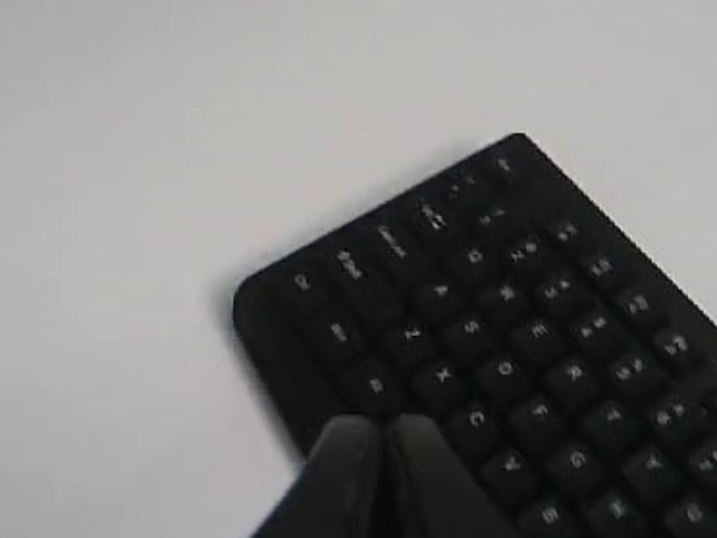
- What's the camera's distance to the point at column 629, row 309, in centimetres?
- Approximately 33.4 centimetres.
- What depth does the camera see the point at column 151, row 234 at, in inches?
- Its depth is about 14.9 inches.
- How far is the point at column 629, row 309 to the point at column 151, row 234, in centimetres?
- That's roughly 18.6 centimetres.
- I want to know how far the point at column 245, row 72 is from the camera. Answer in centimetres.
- Roughly 43.0 centimetres from the viewpoint.
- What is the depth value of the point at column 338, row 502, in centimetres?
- The point at column 338, row 502 sits about 9.2 centimetres away.
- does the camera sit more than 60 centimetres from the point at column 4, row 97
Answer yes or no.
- No
